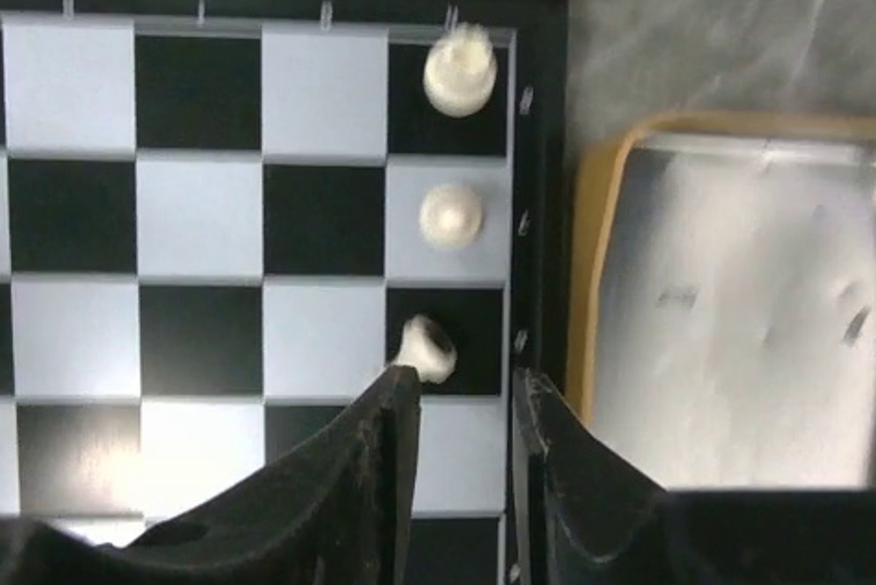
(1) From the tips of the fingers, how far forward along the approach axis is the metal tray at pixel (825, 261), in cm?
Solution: 8 centimeters
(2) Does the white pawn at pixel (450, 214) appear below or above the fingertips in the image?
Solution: Above
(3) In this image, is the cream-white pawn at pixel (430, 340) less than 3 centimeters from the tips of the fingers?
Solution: No
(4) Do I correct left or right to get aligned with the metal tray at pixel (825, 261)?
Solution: Right
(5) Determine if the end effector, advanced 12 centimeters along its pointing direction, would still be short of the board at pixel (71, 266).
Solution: No
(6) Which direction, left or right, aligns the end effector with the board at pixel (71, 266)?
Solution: Left
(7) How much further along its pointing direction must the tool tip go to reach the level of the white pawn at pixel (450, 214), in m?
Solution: 0.06 meters
